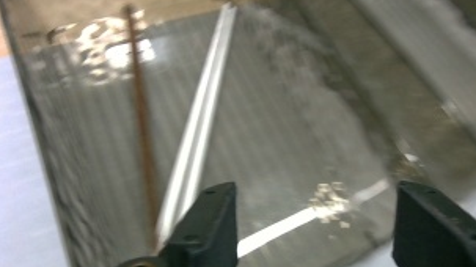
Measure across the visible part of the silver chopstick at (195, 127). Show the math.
Physical size ≈ 1.8 cm
Edge pixels: (185, 124), (211, 132)
Size in the image = sqrt((211 - 185)^2 + (132 - 124)^2) = 27 px
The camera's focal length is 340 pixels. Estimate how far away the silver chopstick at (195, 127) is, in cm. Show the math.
Depth = focal length * physical size / size in the image = 340 * 1.8 / 27 = 22.7 cm
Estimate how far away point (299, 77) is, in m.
0.274
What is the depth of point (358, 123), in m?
0.266
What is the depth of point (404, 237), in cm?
9.7
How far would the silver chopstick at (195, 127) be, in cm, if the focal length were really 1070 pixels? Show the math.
Depth = focal length * physical size / size in the image = 1070 * 1.8 / 27 = 71.3 cm
